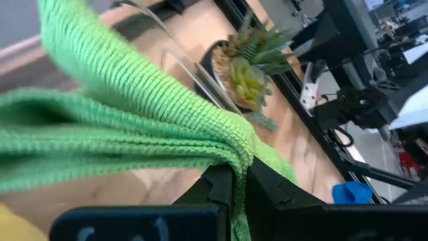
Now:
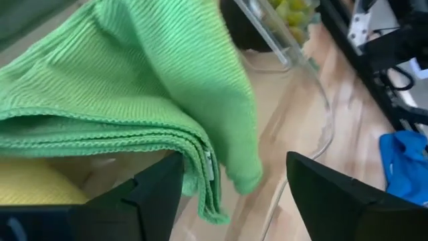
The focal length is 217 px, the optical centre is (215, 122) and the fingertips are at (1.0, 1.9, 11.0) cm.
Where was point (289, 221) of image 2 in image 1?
out of view
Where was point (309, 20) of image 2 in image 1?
[264, 93]
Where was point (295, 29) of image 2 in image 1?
[251, 101]
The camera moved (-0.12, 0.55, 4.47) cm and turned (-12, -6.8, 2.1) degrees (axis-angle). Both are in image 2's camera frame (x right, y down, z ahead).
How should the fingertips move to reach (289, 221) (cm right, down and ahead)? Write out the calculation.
Match in image 1: out of view, so can't triangulate
Estimated depth ≈ 25.6 cm
Right of the camera = (x - centre x) * depth / focal length = (289 - 215) * 25.6 / 217 = 8.7 cm
Down from the camera = (y - centre y) * depth / focal length = (221 - 122) * 25.6 / 217 = 11.7 cm
Offset = (right, down, depth) - fingertips = (8.7, 11.7, 25.6) - (1.0, 1.9, 11.0) = (7.7, 9.8, 14.6) cm
Would the fingertips close on that exact spot? no
